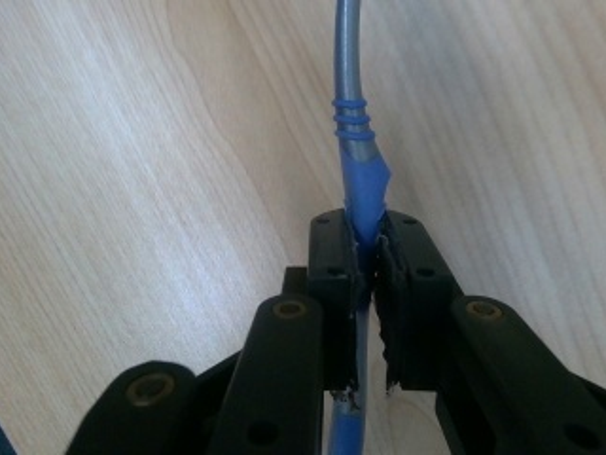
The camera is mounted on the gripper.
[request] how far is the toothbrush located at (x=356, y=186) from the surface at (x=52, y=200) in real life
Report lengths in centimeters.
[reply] 10.6 centimetres
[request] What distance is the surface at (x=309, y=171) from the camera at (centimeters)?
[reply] 14.1 centimetres
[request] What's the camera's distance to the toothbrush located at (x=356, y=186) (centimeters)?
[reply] 9.6 centimetres
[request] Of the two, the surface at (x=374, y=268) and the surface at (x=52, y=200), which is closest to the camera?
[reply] The surface at (x=374, y=268)
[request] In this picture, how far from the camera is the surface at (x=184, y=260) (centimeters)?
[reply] 14.3 centimetres
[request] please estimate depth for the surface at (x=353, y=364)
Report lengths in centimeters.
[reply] 8.1 centimetres
